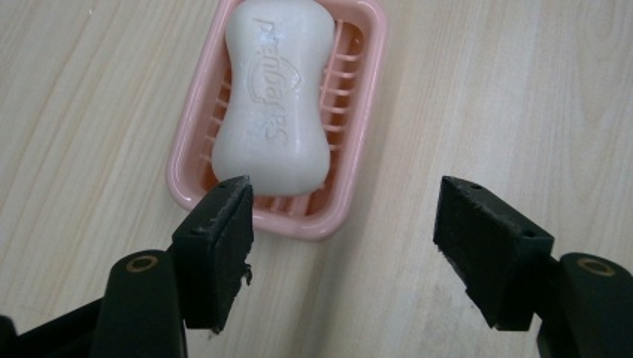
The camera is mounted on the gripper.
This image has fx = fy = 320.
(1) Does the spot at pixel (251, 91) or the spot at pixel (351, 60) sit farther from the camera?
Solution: the spot at pixel (351, 60)
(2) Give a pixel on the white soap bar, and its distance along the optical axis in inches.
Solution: (276, 96), 5.2 inches
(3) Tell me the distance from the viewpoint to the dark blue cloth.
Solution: I can't tell, because I don't see any dark blue cloth.
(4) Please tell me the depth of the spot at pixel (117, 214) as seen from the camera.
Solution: Around 6.9 inches.
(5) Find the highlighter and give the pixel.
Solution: I don't see any highlighter in this image.
